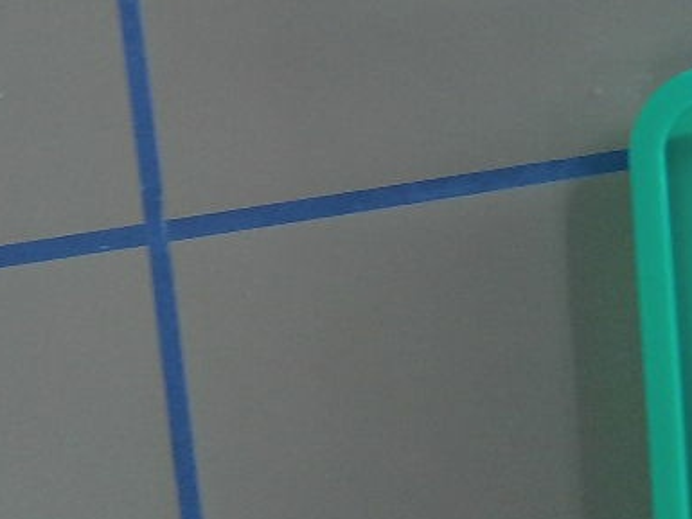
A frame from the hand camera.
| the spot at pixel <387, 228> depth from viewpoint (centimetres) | 39 |
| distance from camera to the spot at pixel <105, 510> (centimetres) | 38 |
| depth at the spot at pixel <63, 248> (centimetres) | 38 |
